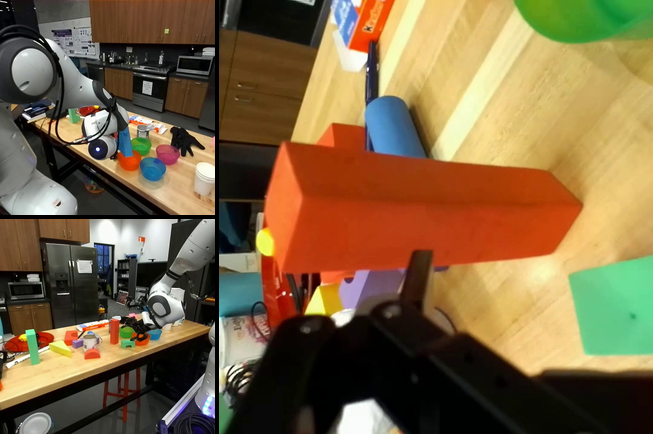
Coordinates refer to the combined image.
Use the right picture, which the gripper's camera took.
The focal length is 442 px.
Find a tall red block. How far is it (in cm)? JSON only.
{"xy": [426, 211], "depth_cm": 17.3}
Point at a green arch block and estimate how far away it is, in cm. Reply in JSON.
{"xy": [624, 307], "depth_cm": 19.2}
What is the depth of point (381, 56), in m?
0.436
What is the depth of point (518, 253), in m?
0.232
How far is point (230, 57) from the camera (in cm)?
278.1
